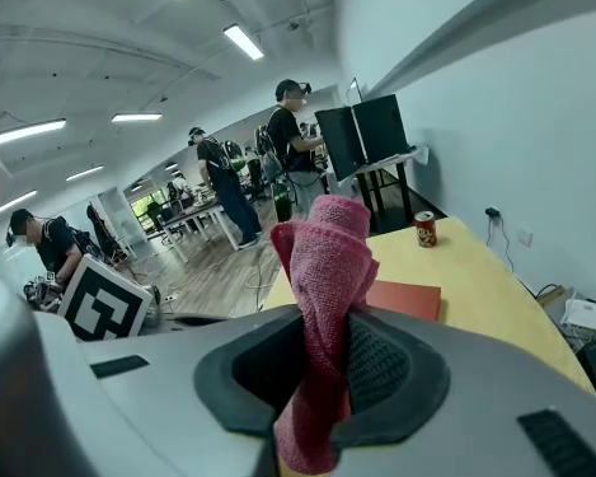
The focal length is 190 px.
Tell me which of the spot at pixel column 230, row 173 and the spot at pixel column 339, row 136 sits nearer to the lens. Going with the spot at pixel column 339, row 136.
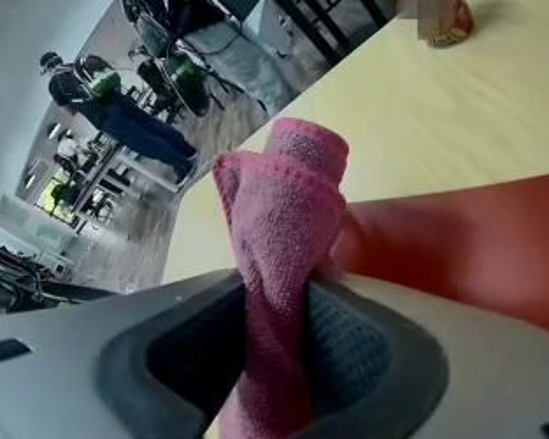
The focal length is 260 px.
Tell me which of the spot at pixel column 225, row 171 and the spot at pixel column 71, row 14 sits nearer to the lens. Going with the spot at pixel column 225, row 171.
